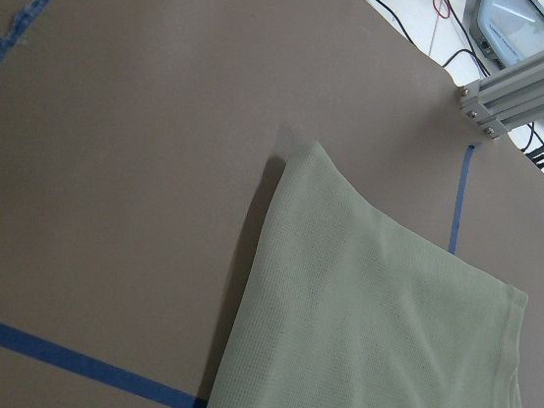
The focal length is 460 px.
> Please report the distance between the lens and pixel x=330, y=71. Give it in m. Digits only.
0.408
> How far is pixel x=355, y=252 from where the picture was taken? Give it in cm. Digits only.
37.5
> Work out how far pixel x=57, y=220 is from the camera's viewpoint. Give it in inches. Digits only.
10.1
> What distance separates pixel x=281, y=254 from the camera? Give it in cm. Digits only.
33.3
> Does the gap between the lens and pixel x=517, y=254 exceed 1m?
Nope.
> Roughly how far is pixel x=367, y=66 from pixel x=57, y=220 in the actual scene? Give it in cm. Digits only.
31.1
